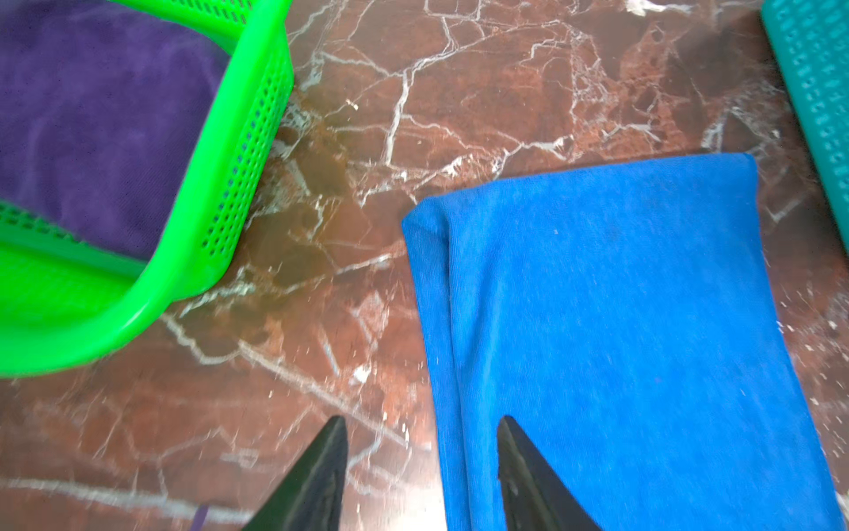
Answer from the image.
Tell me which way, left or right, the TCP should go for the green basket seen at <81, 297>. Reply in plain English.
It's left for the green basket seen at <81, 297>.
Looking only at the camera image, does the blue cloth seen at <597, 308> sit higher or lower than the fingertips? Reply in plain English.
The blue cloth seen at <597, 308> is higher in the camera image.
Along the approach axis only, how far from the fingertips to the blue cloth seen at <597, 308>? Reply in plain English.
13.2 cm forward.
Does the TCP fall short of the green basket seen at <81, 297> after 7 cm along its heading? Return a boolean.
True
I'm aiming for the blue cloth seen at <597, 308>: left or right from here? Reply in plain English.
For the blue cloth seen at <597, 308>, it's right.
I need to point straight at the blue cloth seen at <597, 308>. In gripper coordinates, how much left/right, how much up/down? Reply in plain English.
Move the gripper 14.0 cm right and 4.7 cm down.
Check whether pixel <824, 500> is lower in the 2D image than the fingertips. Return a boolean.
True.
